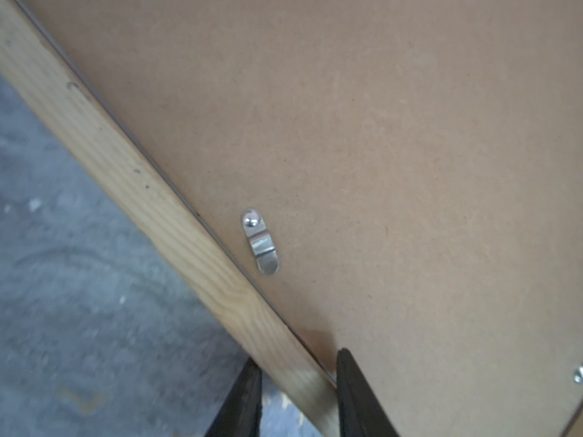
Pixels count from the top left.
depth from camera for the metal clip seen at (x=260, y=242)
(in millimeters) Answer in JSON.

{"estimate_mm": 95}

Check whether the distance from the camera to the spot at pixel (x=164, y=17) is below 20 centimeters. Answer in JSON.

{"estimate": true}

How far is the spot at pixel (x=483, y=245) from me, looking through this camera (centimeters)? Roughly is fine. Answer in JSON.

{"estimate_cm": 12}

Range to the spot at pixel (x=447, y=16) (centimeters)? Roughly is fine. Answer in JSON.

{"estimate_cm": 12}

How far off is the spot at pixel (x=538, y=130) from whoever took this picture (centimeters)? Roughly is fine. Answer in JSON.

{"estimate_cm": 13}

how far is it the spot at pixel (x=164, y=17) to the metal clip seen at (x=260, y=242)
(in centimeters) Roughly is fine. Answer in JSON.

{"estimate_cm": 9}

